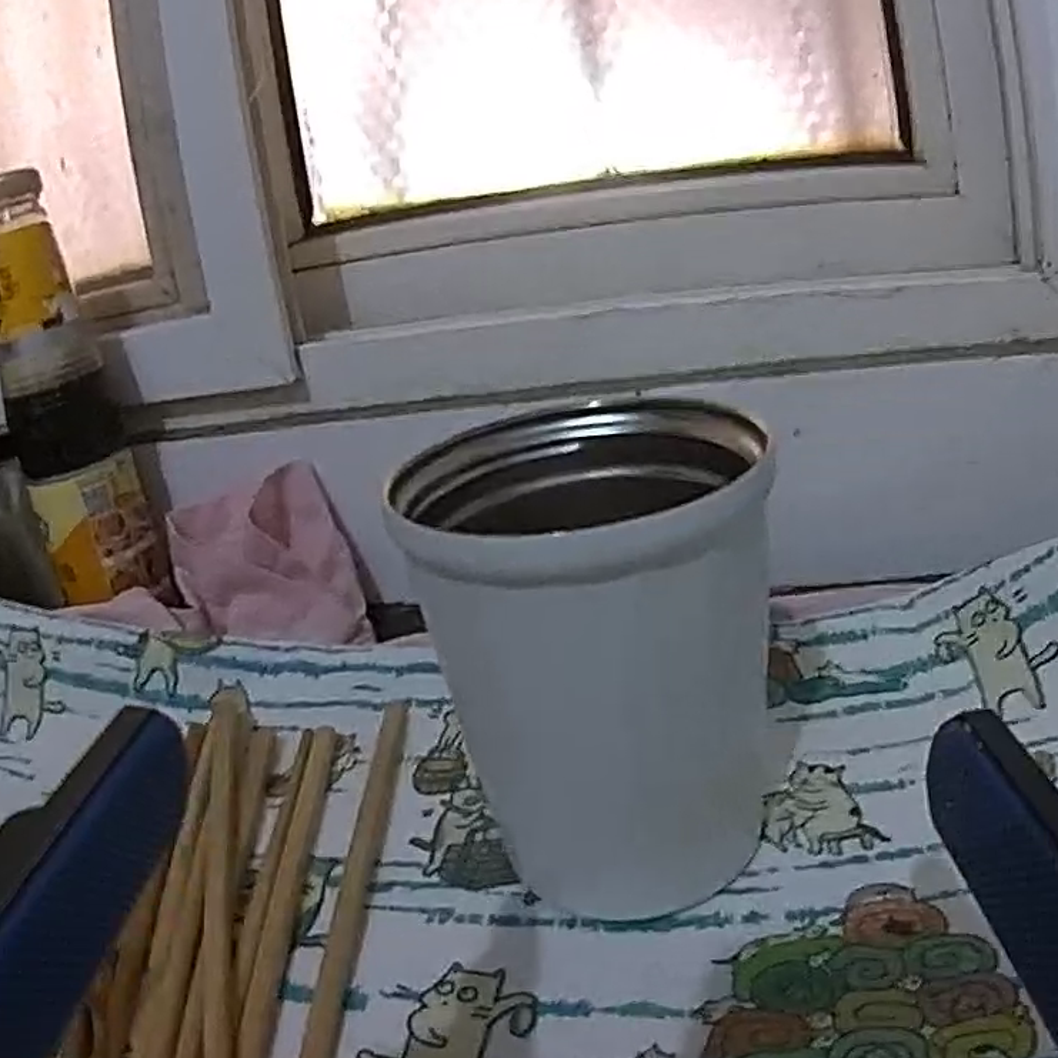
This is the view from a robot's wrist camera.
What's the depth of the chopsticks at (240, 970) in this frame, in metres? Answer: 0.197 m
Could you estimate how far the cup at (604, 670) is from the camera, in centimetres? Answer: 17.3 cm
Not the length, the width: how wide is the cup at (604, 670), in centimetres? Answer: 7.4 cm
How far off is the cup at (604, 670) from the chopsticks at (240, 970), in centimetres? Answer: 13.8 cm
